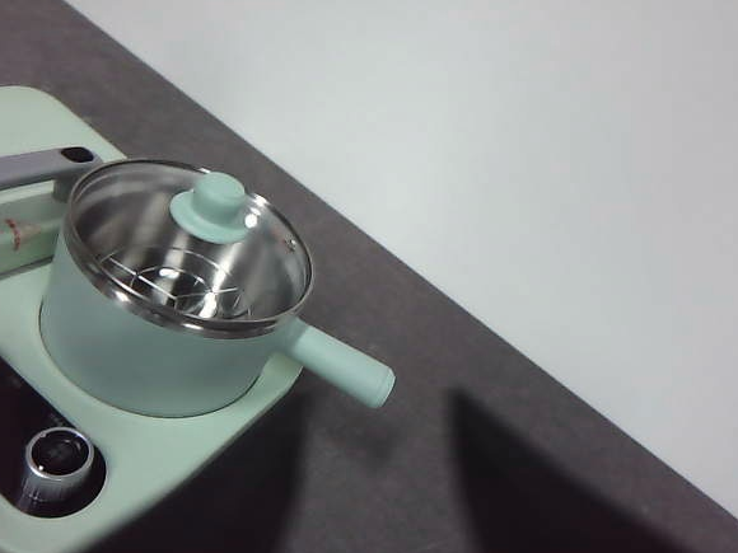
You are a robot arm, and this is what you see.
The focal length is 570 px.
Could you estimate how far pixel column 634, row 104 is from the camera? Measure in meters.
0.629 m from the camera.

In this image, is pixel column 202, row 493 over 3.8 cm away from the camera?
Yes

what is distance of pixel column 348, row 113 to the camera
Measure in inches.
Its depth is about 30.2 in.

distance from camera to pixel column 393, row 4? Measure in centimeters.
69.7 cm from the camera.

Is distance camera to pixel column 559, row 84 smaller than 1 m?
Yes

